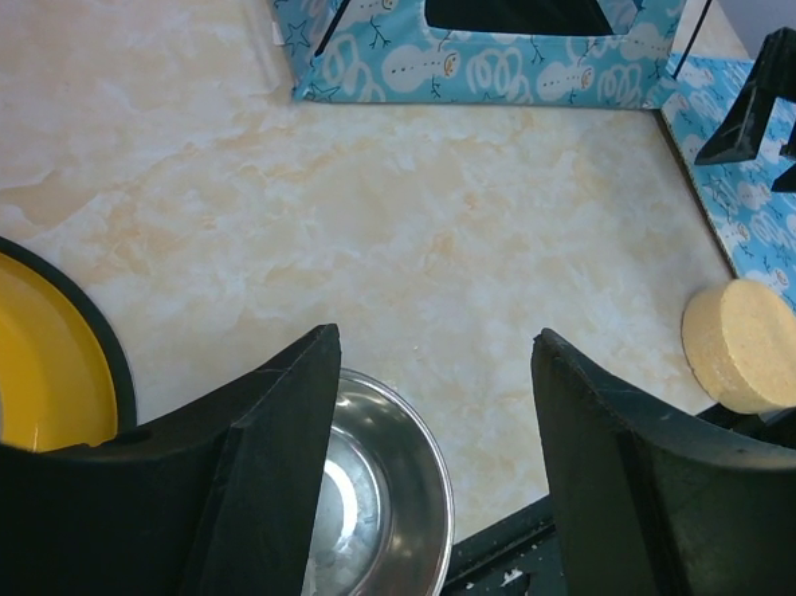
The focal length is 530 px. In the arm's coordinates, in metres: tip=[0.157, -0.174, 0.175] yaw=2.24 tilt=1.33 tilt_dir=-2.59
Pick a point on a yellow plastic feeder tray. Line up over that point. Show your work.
Yellow plastic feeder tray: pixel (63, 384)
Spot straight below the gripper: (307, 425)
Offset right in the picture: about -0.112 m
Offset up in the picture: about 0.004 m
Picture right, in the arm's axes = (cos(yaw), sin(yaw)) = (cos(2.24), sin(2.24)) = (-0.620, 0.784)
Picture up, in the arm's axes = (-sin(yaw), cos(yaw)) = (-0.784, -0.620)
Move = offset right * picture right + offset up * picture up = -0.112 * (-0.620, 0.784) + 0.004 * (-0.784, -0.620) = (0.066, -0.090) m
Goal = tip + move = (0.157, -0.174) + (0.066, -0.090) = (0.223, -0.264) m
Distance to move = sqrt(0.066^2 + (-0.090)^2) = 0.112 m
Lined up before moving (within 0.02 m)? 0.112 >= 0.02, so no
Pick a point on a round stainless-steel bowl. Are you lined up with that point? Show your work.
Round stainless-steel bowl: pixel (383, 534)
Spot straight below the gripper: (307, 425)
Offset right in the picture: about 0.045 m
Offset up in the picture: about -0.055 m
Picture right, in the arm's axes = (cos(yaw), sin(yaw)) = (cos(2.24), sin(2.24)) = (-0.620, 0.784)
Picture up, in the arm's axes = (-sin(yaw), cos(yaw)) = (-0.784, -0.620)
Move = offset right * picture right + offset up * picture up = 0.045 * (-0.620, 0.784) + (-0.055) * (-0.784, -0.620) = (0.015, 0.069) m
Goal = tip + move = (0.157, -0.174) + (0.015, 0.069) = (0.172, -0.105) m
Distance to move = sqrt(0.015^2 + 0.069^2) = 0.071 m
Lined up (within 0.02 m)? 0.071 >= 0.02, so no
